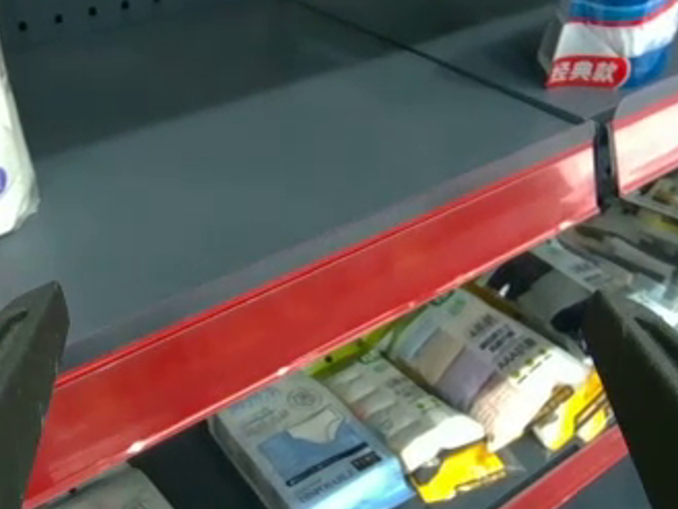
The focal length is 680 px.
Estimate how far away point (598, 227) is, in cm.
92.2
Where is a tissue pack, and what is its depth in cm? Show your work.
Location: (318, 466)
Endpoints: (261, 495), (360, 421)
Apparent size = sqrt((360 - 261)^2 + (495 - 421)^2) = 124 px
Real size: about 12.6 cm
Distance from the camera = focal length * real size / apparent size = 680 * 12.6 / 124 = 69.1 cm
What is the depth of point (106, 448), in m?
0.26
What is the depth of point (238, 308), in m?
0.27
